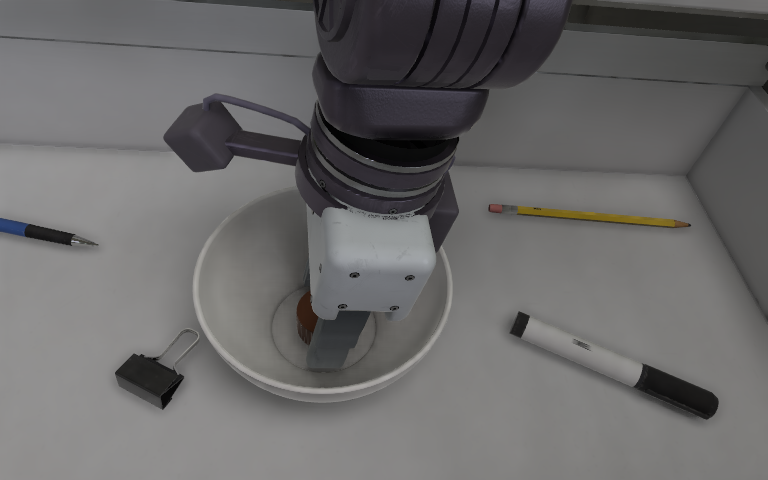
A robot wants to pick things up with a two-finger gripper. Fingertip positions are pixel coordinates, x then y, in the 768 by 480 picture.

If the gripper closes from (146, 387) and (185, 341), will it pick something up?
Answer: No

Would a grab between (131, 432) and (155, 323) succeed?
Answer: Yes

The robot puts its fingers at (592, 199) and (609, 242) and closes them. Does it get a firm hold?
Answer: Yes

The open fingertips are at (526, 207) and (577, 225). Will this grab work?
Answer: No

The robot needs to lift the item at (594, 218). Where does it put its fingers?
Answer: [[587, 199], [602, 241]]

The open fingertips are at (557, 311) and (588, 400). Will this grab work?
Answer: Yes

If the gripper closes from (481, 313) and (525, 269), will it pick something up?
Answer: No

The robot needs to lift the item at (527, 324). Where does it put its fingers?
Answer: [[600, 390], [611, 347]]

